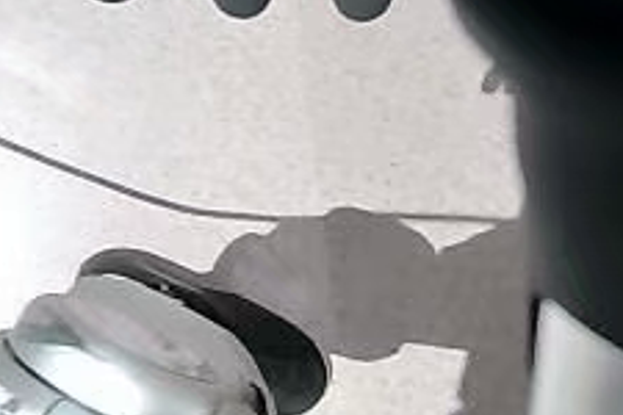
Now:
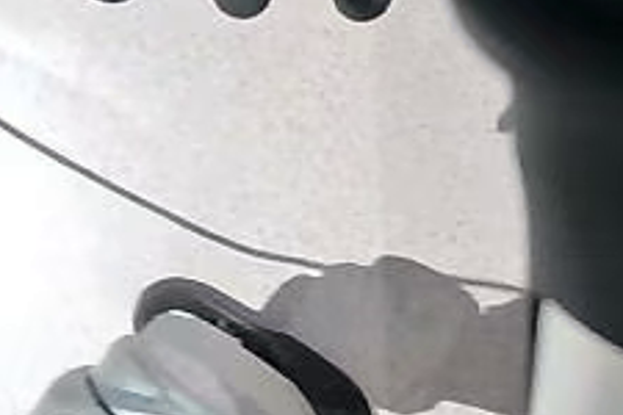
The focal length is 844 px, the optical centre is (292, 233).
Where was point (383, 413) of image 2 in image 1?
[336, 360]
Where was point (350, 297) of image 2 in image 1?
[296, 249]
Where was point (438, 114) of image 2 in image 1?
[361, 59]
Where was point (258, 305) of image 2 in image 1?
[204, 268]
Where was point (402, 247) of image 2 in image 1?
[342, 195]
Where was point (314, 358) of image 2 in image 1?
[264, 315]
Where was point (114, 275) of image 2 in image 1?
[52, 251]
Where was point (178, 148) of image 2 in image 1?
[103, 117]
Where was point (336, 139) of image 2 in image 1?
[262, 94]
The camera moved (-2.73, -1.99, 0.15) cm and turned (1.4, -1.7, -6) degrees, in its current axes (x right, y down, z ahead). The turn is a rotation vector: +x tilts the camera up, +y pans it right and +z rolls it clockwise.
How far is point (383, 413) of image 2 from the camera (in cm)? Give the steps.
Same point in image 1: (336, 360)
Lens distortion: small
Corrected for the turn = (336, 360) rotated by (-1.4, 1.7, 6) degrees = (347, 387)
Disparity in x = 347 − 383 = -36 px
Pixels from centre = 347 − 292 = 55 px
Depth = (focal length × move right − pixels from centre × move ahead) / disparity = (844 × (-2.73) − 55 × 0.15) / (-36) = (-2304.12 − 8.25) / (-36) = -2312.37 / (-36) = 64.2 cm
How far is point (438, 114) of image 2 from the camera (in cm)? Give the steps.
Same point in image 1: (361, 59)
Lens distortion: small
Corrected for the turn = (361, 59) rotated by (-1.4, 1.7, 6) degrees = (403, 89)
Disparity in x = 403 − 438 = -35 px
Pixels from centre = 403 − 292 = 111 px
Depth = (focal length × move right − pixels from centre × move ahead) / disparity = (844 × (-2.73) − 111 × 0.15) / (-35) = (-2304.12 − 16.65) / (-35) = -2320.77 / (-35) = 66.3 cm
